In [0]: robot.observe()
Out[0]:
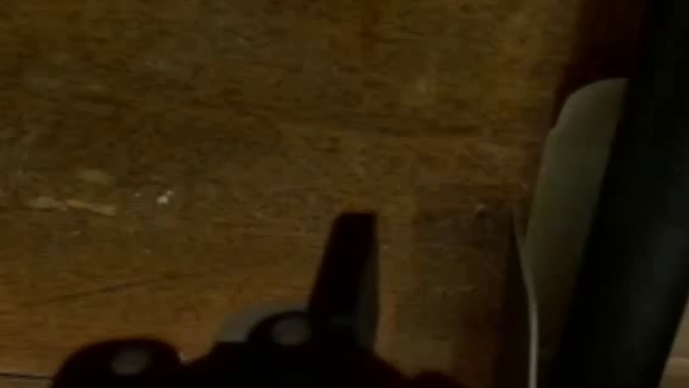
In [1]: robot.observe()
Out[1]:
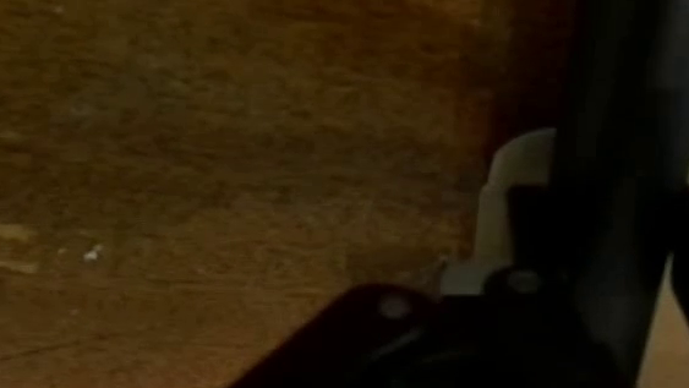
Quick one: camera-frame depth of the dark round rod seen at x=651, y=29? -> about 5.4 inches
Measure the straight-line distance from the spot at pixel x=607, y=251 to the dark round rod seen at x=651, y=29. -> about 1.7 inches
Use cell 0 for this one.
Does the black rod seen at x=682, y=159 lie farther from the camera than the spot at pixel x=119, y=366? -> yep
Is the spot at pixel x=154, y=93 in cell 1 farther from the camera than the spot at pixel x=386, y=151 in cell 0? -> nope
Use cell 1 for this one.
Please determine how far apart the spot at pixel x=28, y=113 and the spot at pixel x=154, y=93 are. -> about 0.9 inches
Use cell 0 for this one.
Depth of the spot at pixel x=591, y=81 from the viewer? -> about 7.8 inches
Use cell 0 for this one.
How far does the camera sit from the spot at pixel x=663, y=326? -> about 7.6 inches
